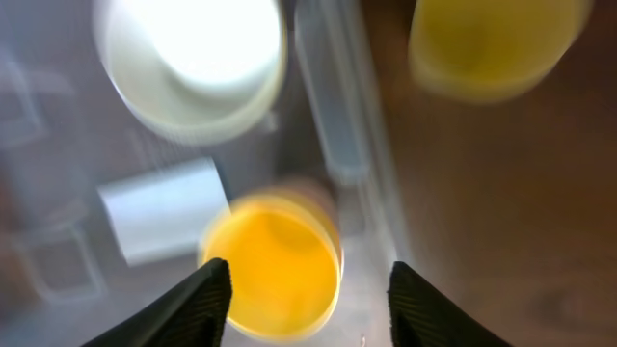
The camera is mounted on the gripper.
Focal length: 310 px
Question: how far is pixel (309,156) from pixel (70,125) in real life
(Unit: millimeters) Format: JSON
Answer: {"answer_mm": 224}

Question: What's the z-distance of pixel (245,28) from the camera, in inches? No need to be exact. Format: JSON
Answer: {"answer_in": 9}

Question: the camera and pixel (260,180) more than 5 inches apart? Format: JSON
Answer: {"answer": true}

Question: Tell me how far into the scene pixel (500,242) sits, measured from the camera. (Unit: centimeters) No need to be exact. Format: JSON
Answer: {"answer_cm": 25}

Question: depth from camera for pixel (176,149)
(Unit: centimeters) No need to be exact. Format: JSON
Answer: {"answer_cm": 28}

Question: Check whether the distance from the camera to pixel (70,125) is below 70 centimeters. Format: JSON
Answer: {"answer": true}

